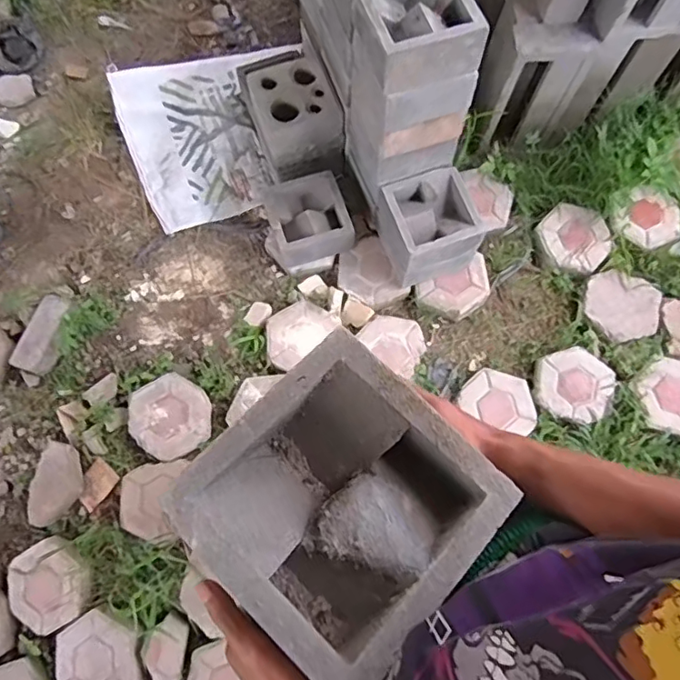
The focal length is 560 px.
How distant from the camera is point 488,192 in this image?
1.580 meters

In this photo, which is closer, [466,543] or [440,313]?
[466,543]

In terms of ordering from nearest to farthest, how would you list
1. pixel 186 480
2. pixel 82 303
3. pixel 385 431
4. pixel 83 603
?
pixel 186 480
pixel 385 431
pixel 83 603
pixel 82 303

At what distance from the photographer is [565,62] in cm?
134.6

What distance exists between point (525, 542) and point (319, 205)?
1.186 m

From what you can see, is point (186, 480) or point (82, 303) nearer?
point (186, 480)

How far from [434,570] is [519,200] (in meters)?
1.379

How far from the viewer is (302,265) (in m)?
1.499

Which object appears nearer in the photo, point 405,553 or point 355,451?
point 405,553

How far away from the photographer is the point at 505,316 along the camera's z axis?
1.539 meters

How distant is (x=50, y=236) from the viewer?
1.587 metres

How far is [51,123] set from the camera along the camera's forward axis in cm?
165.7

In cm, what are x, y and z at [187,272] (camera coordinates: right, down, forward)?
(-42.1, -18.7, 155.8)

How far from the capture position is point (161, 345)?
1.465 metres

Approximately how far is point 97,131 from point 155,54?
32.5cm

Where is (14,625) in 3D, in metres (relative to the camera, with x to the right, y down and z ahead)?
(-0.762, 0.668, 1.318)

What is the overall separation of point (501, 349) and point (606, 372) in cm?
27.0

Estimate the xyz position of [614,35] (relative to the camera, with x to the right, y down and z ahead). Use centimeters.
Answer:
(62.9, -70.0, 129.4)

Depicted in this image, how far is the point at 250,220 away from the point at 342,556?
1.321 m

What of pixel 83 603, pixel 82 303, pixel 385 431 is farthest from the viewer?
pixel 82 303

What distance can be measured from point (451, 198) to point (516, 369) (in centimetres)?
48.0

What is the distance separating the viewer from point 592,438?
1.427 metres

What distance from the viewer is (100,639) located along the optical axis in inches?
49.97
